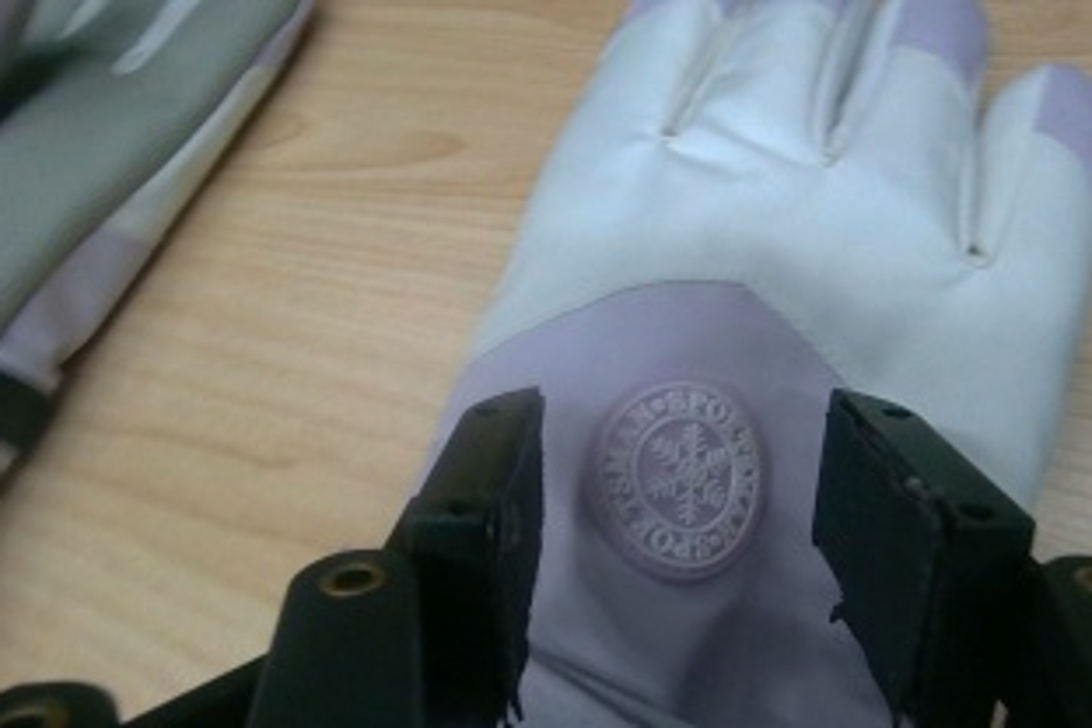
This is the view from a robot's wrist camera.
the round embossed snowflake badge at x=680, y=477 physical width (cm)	2.2
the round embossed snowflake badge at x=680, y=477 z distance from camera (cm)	9.9
